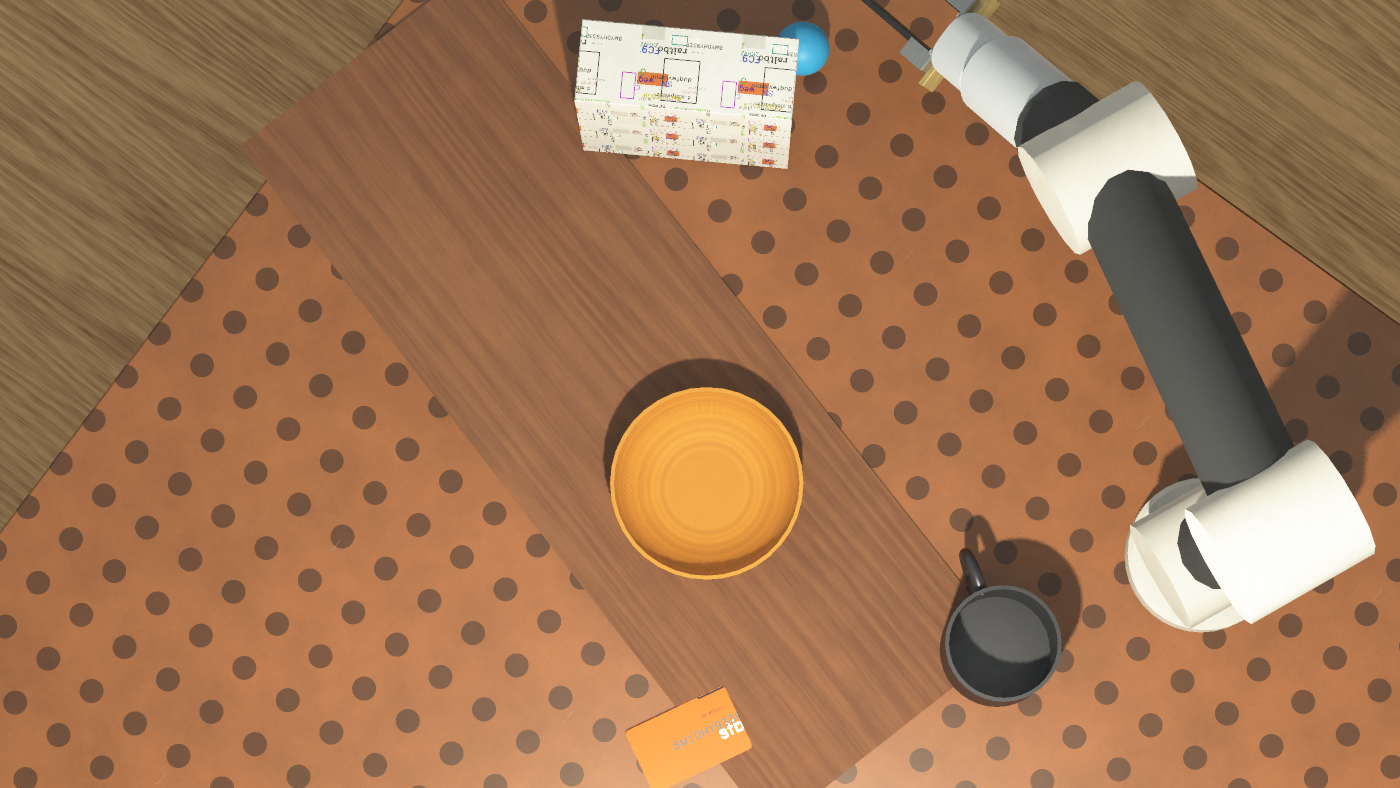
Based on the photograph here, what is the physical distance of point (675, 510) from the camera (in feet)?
11.374

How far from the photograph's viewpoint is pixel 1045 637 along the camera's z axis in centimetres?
345.4

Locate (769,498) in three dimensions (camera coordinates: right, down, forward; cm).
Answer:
(5.5, 8.2, 346.2)

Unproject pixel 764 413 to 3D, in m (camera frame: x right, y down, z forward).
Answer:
(0.050, 0.015, 3.440)

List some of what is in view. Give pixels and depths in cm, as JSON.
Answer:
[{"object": "card", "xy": [689, 739], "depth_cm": 344.9}, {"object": "mug", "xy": [998, 641], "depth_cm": 345.3}]

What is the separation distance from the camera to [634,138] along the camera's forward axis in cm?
342.8

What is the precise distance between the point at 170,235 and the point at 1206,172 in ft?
3.367

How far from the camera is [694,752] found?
11.312ft

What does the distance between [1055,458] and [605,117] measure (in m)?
0.458

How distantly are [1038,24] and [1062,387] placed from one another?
0.957m

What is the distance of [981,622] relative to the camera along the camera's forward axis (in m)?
3.455

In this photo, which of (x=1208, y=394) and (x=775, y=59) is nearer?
(x=1208, y=394)

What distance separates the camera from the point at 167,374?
3489mm

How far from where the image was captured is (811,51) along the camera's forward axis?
3475 mm

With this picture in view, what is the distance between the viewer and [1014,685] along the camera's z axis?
3.449 m

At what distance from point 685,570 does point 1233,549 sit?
0.574m

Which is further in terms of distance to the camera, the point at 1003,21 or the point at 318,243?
the point at 1003,21

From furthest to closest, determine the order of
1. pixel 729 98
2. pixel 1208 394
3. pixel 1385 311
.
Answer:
pixel 1385 311 > pixel 729 98 > pixel 1208 394
